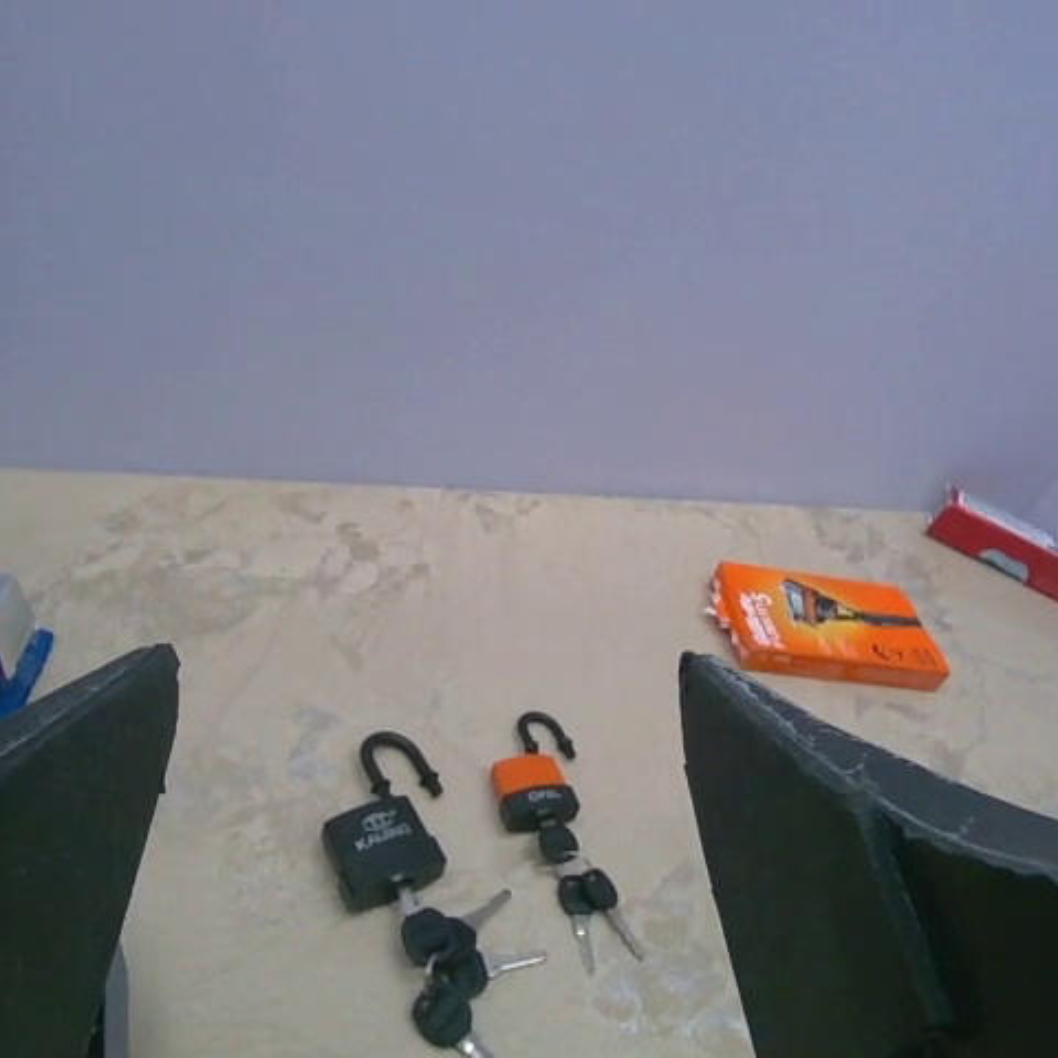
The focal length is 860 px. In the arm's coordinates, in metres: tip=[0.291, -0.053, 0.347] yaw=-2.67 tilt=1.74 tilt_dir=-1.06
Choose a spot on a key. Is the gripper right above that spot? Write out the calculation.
Key: pixel (441, 1012)
Going straight down, the gripper lands: below the image
Gap right in the image ≈ 0.061 m
Gap up in the image ≈ 0.083 m
Image right, in the arm's axes = (cos(yaw), sin(yaw)) = (cos(-2.67), sin(-2.67)) = (-0.891, -0.454)
Image up, in the arm's axes = (-sin(yaw), cos(yaw)) = (0.454, -0.891)
Move = gap right * image right + gap up * image up = 0.061 * (-0.891, -0.454) + 0.083 * (0.454, -0.891) = (-0.017, -0.102) m
Target = tip + move = (0.291, -0.053) + (-0.017, -0.102) = (0.274, -0.155) m
Distance to move = sqrt((-0.017)^2 + (-0.102)^2) = 0.103 m
Lined up (within 0.02 m)? 0.103 >= 0.02, so no
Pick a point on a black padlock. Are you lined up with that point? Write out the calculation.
Black padlock: pixel (382, 854)
Going straight down, the gripper lands: below the image
Gap right in the image ≈ 0.024 m
Gap up in the image ≈ 0.153 m
Image right, in the arm's axes = (cos(yaw), sin(yaw)) = (cos(-2.67), sin(-2.67)) = (-0.891, -0.454)
Image up, in the arm's axes = (-sin(yaw), cos(yaw)) = (0.454, -0.891)
Move = gap right * image right + gap up * image up = 0.024 * (-0.891, -0.454) + 0.153 * (0.454, -0.891) = (0.048, -0.147) m
Target = tip + move = (0.291, -0.053) + (0.048, -0.147) = (0.339, -0.200) m
Distance to move = sqrt(0.048^2 + (-0.147)^2) = 0.155 m
Lined up (within 0.02 m)? 0.155 >= 0.02, so no
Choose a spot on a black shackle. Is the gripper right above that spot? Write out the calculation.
Black shackle: pixel (378, 739)
Going straight down, the gripper lands: below the image
Gap right in the image ≈ 0.017 m
Gap up in the image ≈ 0.240 m
Image right, in the arm's axes = (cos(yaw), sin(yaw)) = (cos(-2.67), sin(-2.67)) = (-0.891, -0.454)
Image up, in the arm's axes = (-sin(yaw), cos(yaw)) = (0.454, -0.891)
Move = gap right * image right + gap up * image up = 0.017 * (-0.891, -0.454) + 0.240 * (0.454, -0.891) = (0.094, -0.222) m
Target = tip + move = (0.291, -0.053) + (0.094, -0.222) = (0.385, -0.275) m
Distance to move = sqrt(0.094^2 + (-0.222)^2) = 0.241 m
Lined up (within 0.02 m)? 0.241 >= 0.02, so no
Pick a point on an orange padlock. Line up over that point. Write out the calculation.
Orange padlock: pixel (534, 794)
Going straight down, the gripper lands: below the image
Gap right in the image ≈ 0.111 m
Gap up in the image ≈ 0.204 m
Image right, in the arm's axes = (cos(yaw), sin(yaw)) = (cos(-2.67), sin(-2.67)) = (-0.891, -0.454)
Image up, in the arm's axes = (-sin(yaw), cos(yaw)) = (0.454, -0.891)
Move = gap right * image right + gap up * image up = 0.111 * (-0.891, -0.454) + 0.204 * (0.454, -0.891) = (-0.006, -0.232) m
Target = tip + move = (0.291, -0.053) + (-0.006, -0.232) = (0.285, -0.285) m
Distance to move = sqrt((-0.006)^2 + (-0.232)^2) = 0.232 m
Lined up already (within 0.02 m)? 0.232 >= 0.02, so no
